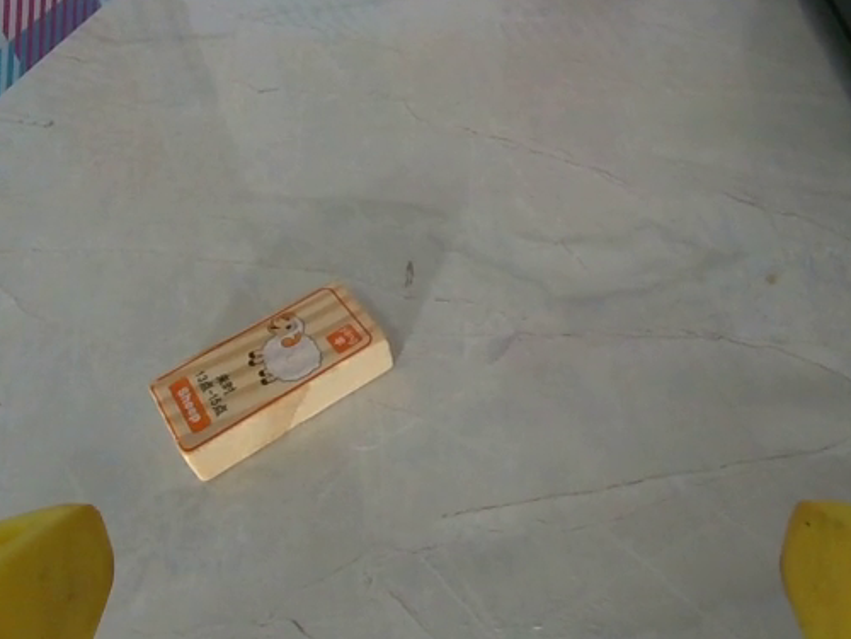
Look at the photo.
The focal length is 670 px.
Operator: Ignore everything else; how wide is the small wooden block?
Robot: approx. 3.0 cm
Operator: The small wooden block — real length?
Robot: approx. 5.8 cm
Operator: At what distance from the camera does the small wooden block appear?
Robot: approx. 17.5 cm
